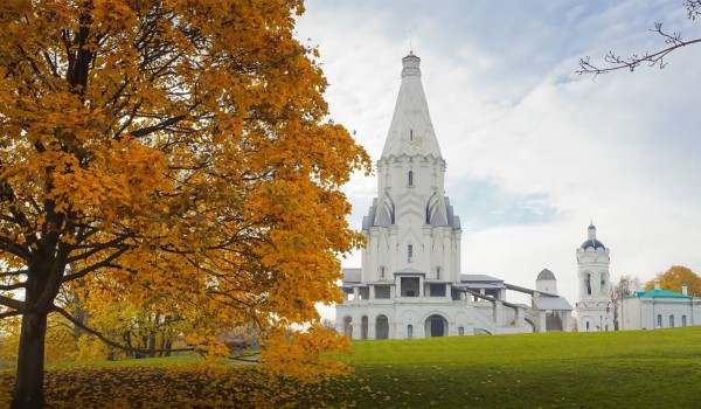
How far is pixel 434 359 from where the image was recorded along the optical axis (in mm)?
22047

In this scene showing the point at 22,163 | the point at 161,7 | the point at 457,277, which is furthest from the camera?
the point at 457,277

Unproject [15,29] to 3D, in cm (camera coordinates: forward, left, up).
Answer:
(769, 426, 222)

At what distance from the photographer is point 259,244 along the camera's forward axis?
371 inches

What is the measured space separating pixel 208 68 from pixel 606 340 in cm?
2786

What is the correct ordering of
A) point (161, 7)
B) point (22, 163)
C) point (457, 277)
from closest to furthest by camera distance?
point (22, 163)
point (161, 7)
point (457, 277)

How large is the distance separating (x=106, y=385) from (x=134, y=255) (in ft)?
25.8

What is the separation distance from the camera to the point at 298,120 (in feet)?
34.3

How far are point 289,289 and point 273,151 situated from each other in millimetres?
2234

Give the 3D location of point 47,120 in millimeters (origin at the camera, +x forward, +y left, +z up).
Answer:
(7617, 3822, 1053)

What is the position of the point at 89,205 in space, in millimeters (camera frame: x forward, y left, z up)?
(8734, 3774, -8)

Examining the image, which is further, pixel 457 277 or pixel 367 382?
pixel 457 277

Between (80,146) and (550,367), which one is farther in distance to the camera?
(550,367)

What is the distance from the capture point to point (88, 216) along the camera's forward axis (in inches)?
354

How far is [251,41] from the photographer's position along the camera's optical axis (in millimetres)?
9133

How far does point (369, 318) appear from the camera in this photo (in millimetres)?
63969

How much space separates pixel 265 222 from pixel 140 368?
11.8 metres

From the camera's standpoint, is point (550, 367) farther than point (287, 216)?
Yes

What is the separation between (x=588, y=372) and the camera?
54.1 ft

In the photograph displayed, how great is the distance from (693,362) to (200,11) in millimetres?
16605

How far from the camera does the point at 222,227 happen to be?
9.96m

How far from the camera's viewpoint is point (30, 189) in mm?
8016

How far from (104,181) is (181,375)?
35.7 ft
